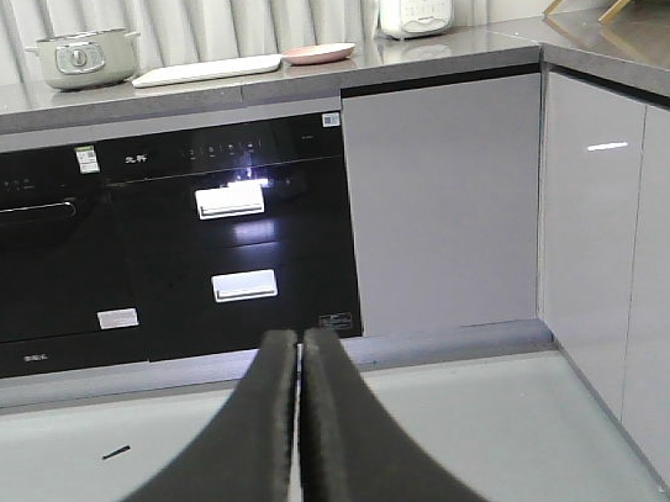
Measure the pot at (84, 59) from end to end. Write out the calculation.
Physical span ≈ 24.1 cm
Opposite edges: (41, 66), (134, 53)
Span in pixels = sqrt((134 - 41)^2 + (66 - 53)^2) = 94 px
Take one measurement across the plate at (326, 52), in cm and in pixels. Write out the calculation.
Physical span ≈ 17.9 cm
Opposite edges: (283, 57), (352, 50)
Span in pixels = sqrt((352 - 283)^2 + (57 - 50)^2) = 69 px
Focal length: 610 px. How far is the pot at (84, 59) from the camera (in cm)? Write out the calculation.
Distance from the camera = focal length * physical span / span in pixels = 610 * 24.1 / 94 = 156.4 cm
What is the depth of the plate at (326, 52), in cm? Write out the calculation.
Distance from the camera = focal length * physical span / span in pixels = 610 * 17.9 / 69 = 158.2 cm
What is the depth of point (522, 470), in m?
1.297
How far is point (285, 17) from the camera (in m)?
1.968
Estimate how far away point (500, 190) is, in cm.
151.1
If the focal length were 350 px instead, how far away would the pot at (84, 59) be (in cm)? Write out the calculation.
Distance from the camera = focal length * physical span / span in pixels = 350 * 24.1 / 94 = 89.7 cm
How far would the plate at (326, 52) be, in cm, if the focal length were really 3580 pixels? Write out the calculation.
Distance from the camera = focal length * physical span / span in pixels = 3580 * 17.9 / 69 = 928.7 cm
